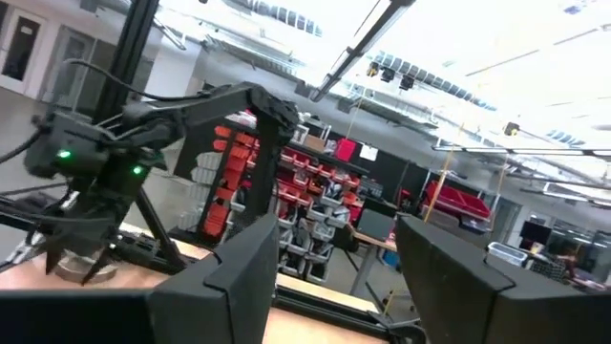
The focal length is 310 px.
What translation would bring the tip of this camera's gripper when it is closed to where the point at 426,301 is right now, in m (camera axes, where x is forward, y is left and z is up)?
(-0.026, -0.022, -0.016)

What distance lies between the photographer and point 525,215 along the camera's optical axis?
482.6 centimetres

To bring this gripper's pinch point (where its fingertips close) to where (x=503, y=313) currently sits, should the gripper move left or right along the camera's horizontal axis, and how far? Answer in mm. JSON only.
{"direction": "right", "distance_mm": 25}

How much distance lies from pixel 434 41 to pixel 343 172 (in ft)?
7.290

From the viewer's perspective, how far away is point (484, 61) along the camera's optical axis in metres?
3.526

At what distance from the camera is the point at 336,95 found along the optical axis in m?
4.948

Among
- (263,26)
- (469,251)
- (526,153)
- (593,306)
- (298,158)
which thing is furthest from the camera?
(526,153)

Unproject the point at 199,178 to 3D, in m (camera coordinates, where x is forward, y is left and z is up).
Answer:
(2.779, 0.976, -0.041)

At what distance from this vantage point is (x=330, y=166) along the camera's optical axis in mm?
2355

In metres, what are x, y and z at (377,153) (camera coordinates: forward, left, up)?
(4.841, -1.106, 0.319)

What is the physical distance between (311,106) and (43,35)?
13.654ft

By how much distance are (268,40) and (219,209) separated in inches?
113.36

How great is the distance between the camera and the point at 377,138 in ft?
16.263

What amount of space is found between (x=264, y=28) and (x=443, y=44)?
2.319 meters

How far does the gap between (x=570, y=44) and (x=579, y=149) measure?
6.485ft

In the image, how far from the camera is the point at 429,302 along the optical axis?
8.2cm

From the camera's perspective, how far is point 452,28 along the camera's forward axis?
10.577ft

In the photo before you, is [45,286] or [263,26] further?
[263,26]

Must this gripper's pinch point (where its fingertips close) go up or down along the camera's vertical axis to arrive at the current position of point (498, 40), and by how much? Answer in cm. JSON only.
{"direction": "up", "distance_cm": 139.4}

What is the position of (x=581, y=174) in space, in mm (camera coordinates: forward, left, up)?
(4563, -4114, -10)

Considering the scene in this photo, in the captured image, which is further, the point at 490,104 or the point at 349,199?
the point at 490,104

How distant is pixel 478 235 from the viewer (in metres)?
2.792

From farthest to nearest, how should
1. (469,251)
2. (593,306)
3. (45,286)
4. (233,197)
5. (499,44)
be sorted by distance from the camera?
(499,44) > (233,197) > (45,286) > (469,251) > (593,306)

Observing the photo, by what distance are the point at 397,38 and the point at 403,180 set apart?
213.0 cm

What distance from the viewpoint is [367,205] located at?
7.649ft

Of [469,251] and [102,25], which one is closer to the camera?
[469,251]

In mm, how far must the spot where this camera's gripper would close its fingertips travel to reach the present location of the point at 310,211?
2213
